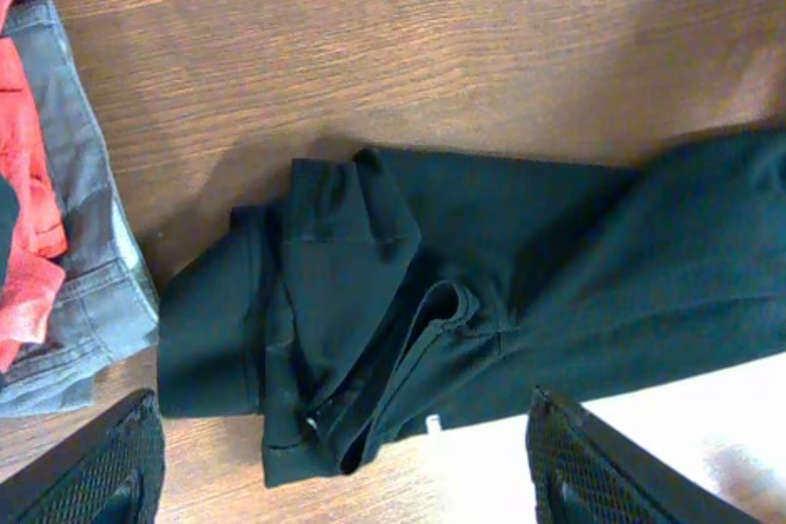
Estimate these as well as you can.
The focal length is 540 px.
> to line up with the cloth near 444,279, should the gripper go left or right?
right
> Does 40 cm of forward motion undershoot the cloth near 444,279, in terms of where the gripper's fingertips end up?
nope
